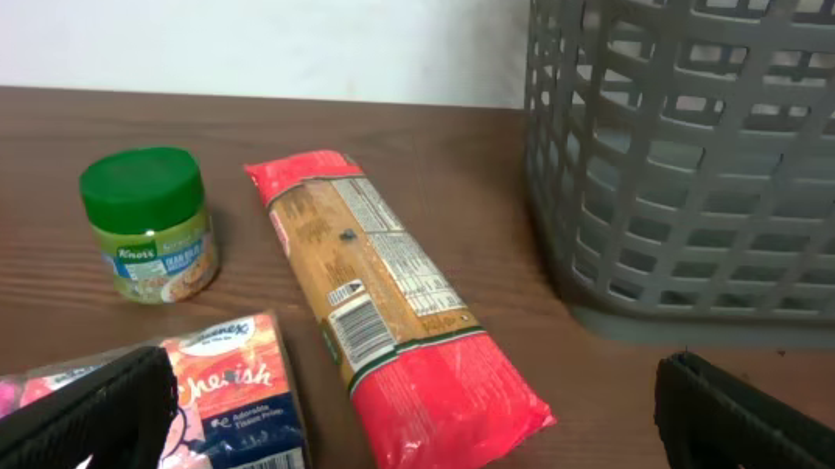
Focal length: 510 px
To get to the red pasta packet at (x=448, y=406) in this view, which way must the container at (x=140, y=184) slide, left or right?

Right.

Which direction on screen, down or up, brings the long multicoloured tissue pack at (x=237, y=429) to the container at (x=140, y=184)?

Up.

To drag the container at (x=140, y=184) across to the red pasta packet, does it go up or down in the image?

Down.

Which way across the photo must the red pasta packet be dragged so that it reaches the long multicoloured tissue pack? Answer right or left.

Left.

